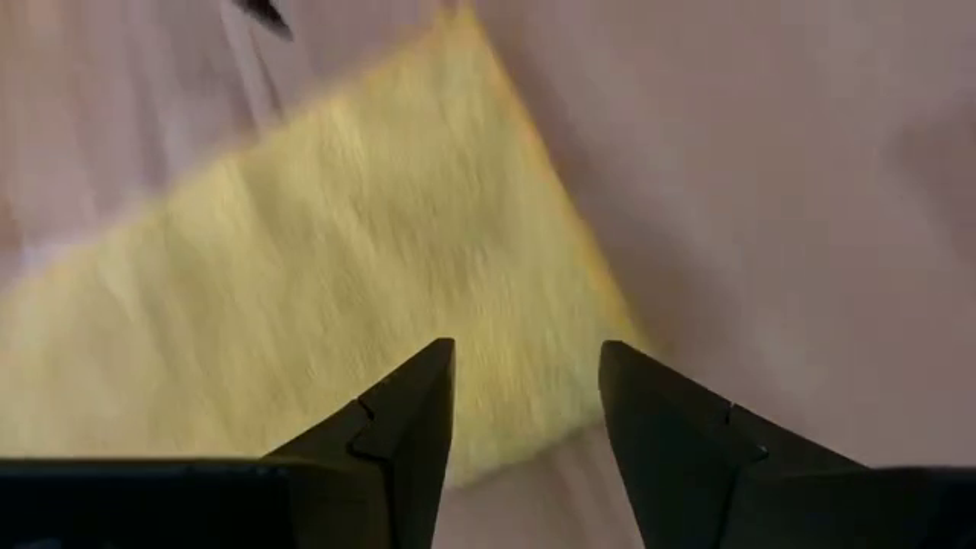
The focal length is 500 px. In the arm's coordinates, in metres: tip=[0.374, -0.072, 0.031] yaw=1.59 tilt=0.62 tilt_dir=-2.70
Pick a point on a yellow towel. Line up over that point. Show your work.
Yellow towel: at (374, 235)
Spot straight below the gripper: (563, 370)
Error right in the image ≈ -0.063 m
Error up in the image ≈ 0.046 m
Image right, in the arm's axes = (cos(yaw), sin(yaw)) = (cos(1.59), sin(1.59)) = (-0.019, 1.000)
Image up, in the arm's axes = (-sin(yaw), cos(yaw)) = (-1.000, -0.019)
Move = error right × image right + error up × image up = -0.063 × (-0.019, 1.000) + 0.046 × (-1.000, -0.019) = (-0.045, -0.064) m
Target = tip + move = (0.374, -0.072) + (-0.045, -0.064) = (0.329, -0.136) m
Length of the move = √((-0.045)² + (-0.064)²) = 0.078 m
Lined up to begin with (within 0.02 m)? 0.078 ≥ 0.02, so no
